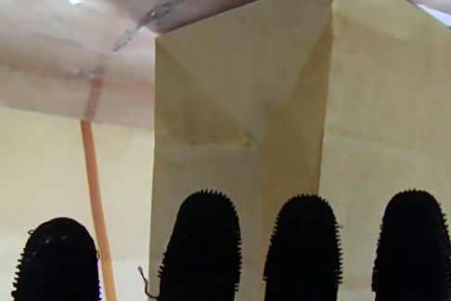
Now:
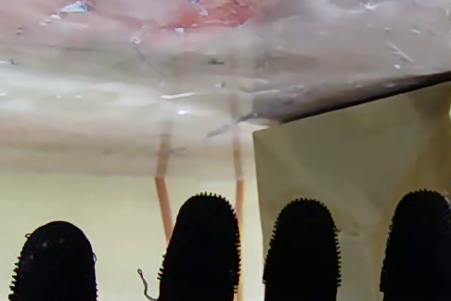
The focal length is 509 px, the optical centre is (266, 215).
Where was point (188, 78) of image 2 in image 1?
out of view
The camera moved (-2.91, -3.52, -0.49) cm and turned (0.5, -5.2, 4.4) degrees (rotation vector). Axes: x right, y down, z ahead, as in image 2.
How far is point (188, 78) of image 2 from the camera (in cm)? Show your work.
In image 1: out of view, so can't triangulate
Depth ≈ 16.6 cm
